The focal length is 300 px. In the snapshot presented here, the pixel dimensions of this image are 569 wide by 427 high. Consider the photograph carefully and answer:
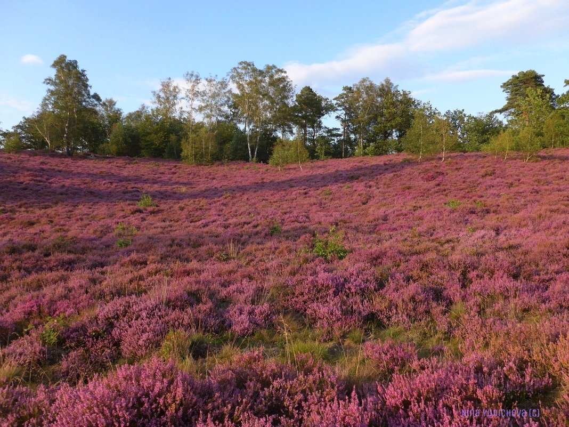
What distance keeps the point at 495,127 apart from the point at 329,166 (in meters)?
38.9

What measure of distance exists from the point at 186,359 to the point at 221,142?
5905 centimetres

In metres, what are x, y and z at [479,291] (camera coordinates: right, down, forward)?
(3.39, 1.35, 5.17)

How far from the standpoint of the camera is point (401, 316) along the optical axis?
180 inches

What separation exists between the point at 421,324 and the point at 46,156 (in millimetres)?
50246

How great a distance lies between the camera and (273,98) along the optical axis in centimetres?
5025

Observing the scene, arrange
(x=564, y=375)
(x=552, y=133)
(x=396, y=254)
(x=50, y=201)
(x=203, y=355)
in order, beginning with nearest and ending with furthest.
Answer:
1. (x=564, y=375)
2. (x=203, y=355)
3. (x=396, y=254)
4. (x=50, y=201)
5. (x=552, y=133)

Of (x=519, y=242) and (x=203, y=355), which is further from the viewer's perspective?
(x=519, y=242)

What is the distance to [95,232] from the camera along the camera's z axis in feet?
42.5

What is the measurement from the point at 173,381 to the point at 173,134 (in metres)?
61.1

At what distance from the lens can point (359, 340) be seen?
165 inches

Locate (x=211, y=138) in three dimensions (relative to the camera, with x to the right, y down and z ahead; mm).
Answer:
(-11773, -11987, 47938)

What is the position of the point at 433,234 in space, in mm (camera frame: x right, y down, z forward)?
(5096, 727, 10172)

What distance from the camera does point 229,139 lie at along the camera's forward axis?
61781 mm

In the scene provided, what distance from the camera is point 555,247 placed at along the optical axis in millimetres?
7066

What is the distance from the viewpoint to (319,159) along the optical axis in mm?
48531

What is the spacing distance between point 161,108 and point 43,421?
226ft

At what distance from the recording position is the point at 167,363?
123 inches

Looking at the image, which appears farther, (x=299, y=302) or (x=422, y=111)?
(x=422, y=111)

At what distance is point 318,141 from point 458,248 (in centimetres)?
5381

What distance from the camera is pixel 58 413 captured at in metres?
2.51

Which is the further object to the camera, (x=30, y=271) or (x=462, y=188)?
(x=462, y=188)

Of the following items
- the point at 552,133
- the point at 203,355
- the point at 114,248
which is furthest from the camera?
the point at 552,133
